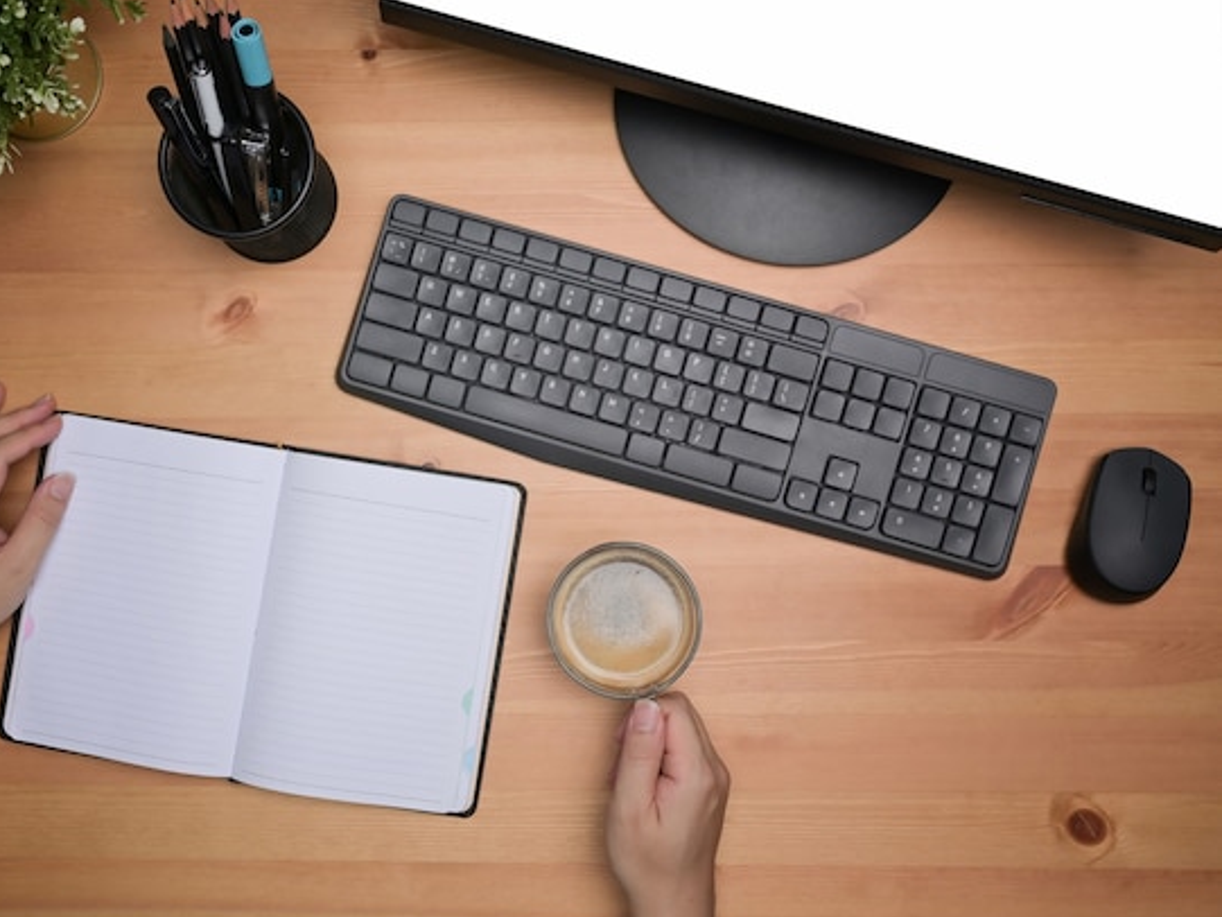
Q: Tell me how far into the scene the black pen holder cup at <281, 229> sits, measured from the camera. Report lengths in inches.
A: Approximately 40 inches
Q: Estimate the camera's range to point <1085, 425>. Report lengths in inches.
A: Approximately 41 inches
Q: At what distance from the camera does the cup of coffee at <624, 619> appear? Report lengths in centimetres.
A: Approximately 103 centimetres
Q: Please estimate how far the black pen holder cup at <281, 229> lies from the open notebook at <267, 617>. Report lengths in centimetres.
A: Approximately 23 centimetres
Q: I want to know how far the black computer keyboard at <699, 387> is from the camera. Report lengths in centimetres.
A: Approximately 102 centimetres
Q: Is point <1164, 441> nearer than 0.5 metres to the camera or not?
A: No
